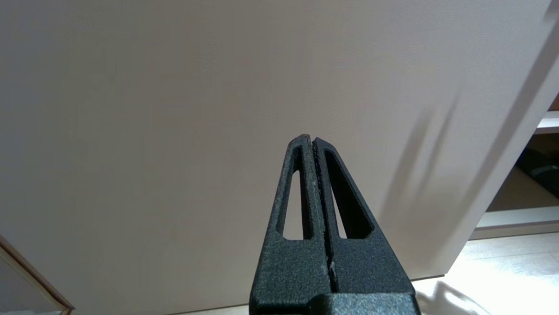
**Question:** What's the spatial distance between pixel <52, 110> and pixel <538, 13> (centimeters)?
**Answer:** About 64.2 cm, straight-line.

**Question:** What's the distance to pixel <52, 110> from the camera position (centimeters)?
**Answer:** Somewhere near 39.5 cm.

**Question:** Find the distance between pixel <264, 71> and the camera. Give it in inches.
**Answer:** Close to 15.8 in.

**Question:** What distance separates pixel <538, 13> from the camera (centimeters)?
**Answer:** Looks like 40.2 cm.

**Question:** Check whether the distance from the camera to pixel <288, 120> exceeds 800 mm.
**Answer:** Nope.

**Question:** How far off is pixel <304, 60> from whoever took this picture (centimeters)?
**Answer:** 39.8 cm, roughly.

